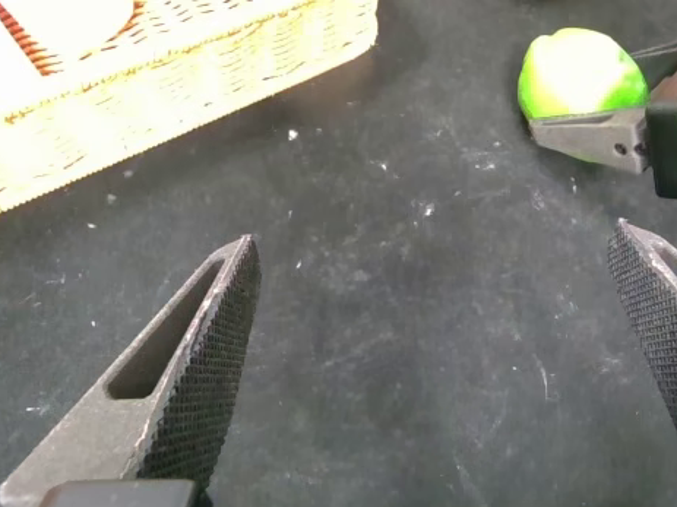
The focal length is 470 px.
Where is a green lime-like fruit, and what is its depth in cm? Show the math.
Location: (582, 78)
Edge pixels: (520, 77), (635, 64)
Size in pixels = √((635 − 520)² + (77 − 64)²) = 116 px
Actual size ≈ 6.2 cm
Depth = focal length × actual size ÷ size in pixels = 470 × 6.2 ÷ 116 = 25.1 cm
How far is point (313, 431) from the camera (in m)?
0.233
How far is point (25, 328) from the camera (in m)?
0.224
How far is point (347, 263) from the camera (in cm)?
26.1
